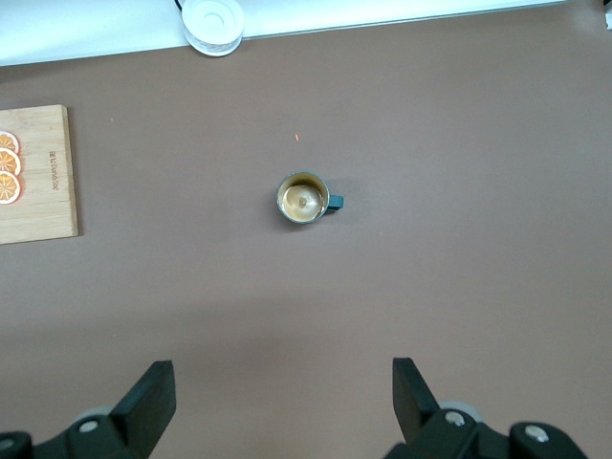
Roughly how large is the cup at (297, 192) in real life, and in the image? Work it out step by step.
True size: about 9.2 cm
Edges: (282, 179), (323, 215)
Size in pixels = sqrt((323 - 282)^2 + (215 - 179)^2) = 55 px
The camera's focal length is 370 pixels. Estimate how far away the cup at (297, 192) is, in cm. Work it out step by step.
Distance from the camera = focal length * true size / size in pixels = 370 * 9.2 / 55 = 61.9 cm
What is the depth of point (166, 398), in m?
0.142
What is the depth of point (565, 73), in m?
0.685
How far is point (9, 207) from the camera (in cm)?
65.4
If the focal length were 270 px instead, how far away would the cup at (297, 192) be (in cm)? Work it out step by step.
Distance from the camera = focal length * true size / size in pixels = 270 * 9.2 / 55 = 45.2 cm
